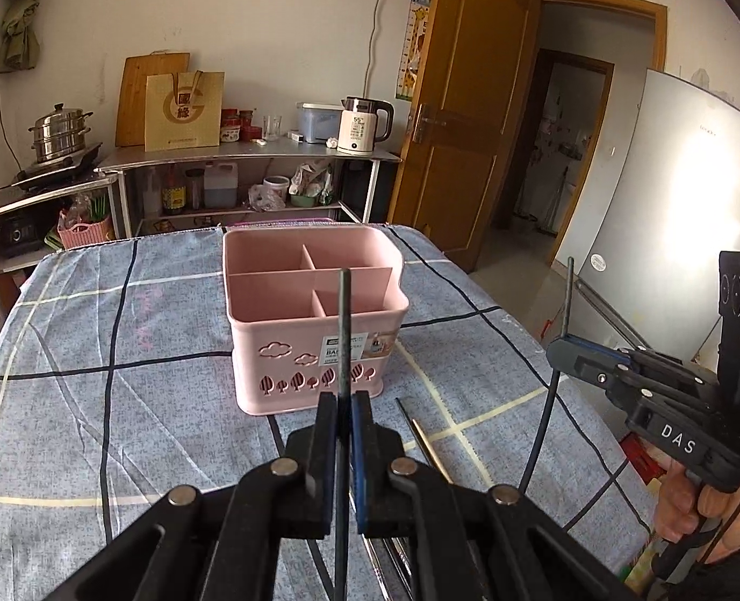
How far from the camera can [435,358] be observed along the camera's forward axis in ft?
1.254

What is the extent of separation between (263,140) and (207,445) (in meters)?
1.360

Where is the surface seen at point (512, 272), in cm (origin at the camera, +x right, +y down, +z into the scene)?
(110.9, -22.5, 239.1)

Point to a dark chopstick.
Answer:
(345, 323)

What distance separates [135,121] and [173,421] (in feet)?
4.719

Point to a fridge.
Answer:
(669, 188)

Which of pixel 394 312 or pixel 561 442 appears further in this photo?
pixel 561 442

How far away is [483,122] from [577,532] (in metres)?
1.699

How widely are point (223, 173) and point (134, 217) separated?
44.9 cm

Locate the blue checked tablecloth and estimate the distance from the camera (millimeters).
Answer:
(78, 377), 241 millimeters

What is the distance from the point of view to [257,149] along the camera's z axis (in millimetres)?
1108

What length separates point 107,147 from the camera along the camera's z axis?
101.2cm

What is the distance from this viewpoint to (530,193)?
3.236m

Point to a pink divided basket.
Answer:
(266, 323)

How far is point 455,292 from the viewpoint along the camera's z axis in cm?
51.2

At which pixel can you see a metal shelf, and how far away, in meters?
[250,154], 1.042 meters

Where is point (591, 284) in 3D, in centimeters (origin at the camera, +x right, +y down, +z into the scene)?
(70.8, -6.0, 88.0)

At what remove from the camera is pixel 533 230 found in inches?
135.51

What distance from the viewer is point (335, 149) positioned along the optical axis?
4.111 ft

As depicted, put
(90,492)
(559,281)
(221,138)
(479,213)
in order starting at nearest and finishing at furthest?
(90,492) < (221,138) < (479,213) < (559,281)

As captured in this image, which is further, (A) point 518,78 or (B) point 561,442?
(A) point 518,78

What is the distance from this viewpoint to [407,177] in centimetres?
139.5

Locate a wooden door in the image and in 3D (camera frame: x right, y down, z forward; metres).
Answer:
[465,108], at (0.462, -0.901, 1.321)
